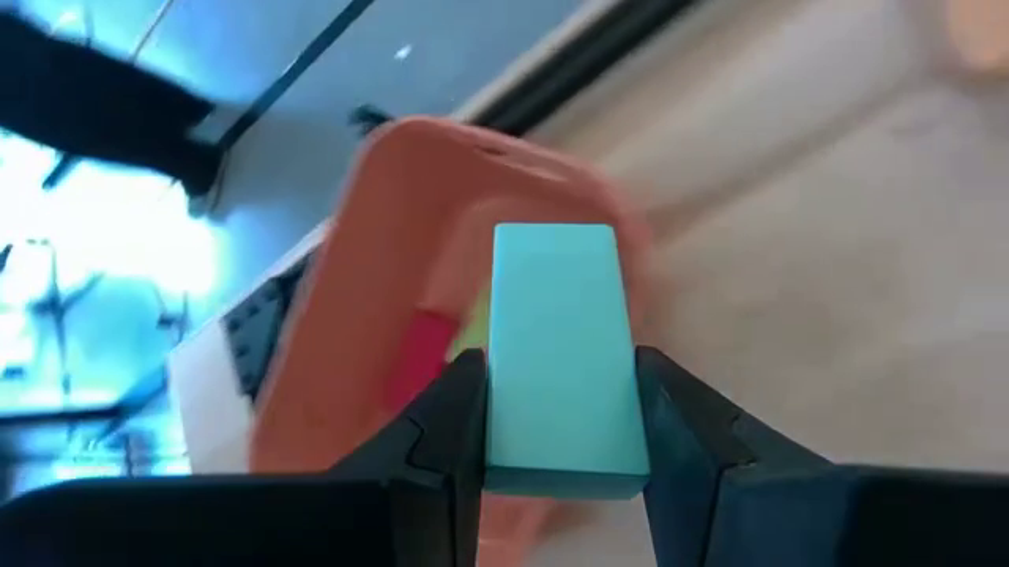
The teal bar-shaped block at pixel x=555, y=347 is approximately 1.1 in in width.
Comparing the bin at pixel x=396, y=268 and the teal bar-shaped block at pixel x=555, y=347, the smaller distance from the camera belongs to the teal bar-shaped block.
